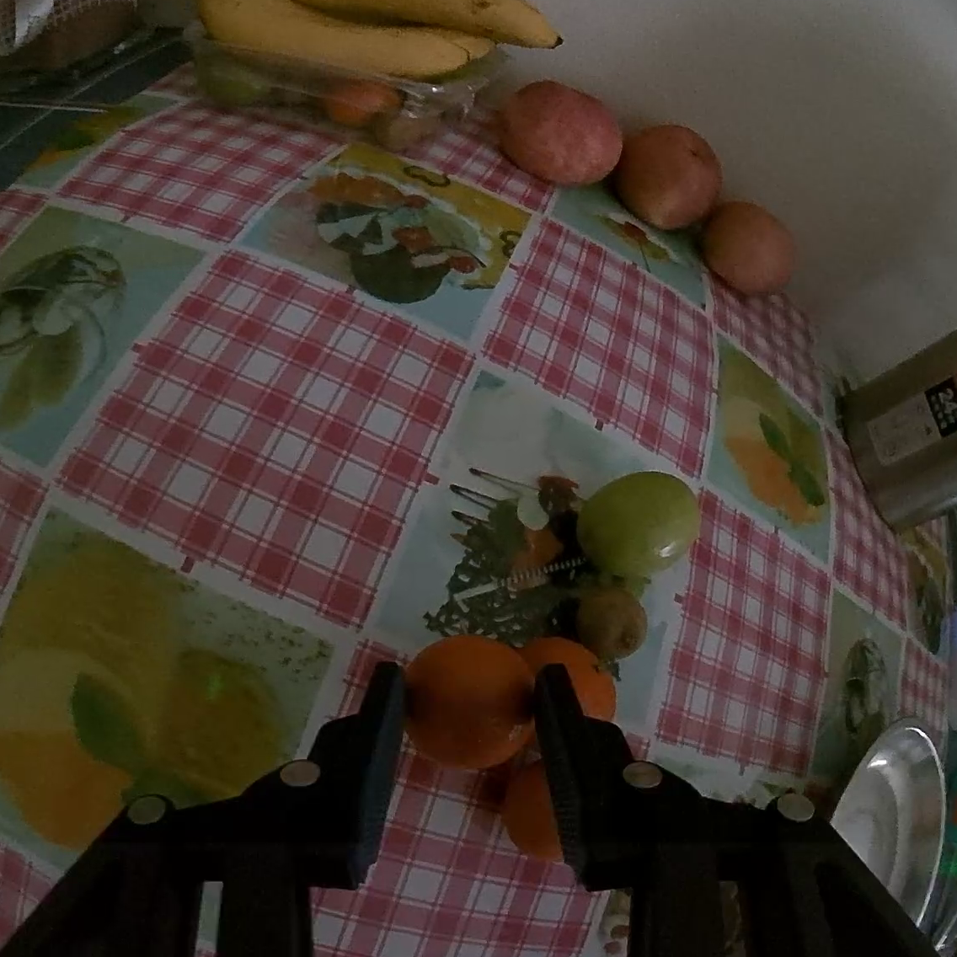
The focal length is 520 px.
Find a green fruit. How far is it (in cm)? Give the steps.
Position in the image: (639, 522)
Edges: (616, 479), (661, 569)
Size in pixels = √((661 − 616)² + (569 − 479)²) = 101 px
Actual size ≈ 3.7 cm
Distance from the camera = focal length × actual size / size in pixels = 520 × 3.7 / 101 = 19.0 cm
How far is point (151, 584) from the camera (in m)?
0.145
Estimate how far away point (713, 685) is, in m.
0.207
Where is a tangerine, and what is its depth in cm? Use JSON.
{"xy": [471, 709], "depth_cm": 11.8}
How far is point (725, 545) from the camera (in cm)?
23.1
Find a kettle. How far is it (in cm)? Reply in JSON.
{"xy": [901, 428], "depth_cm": 27.0}
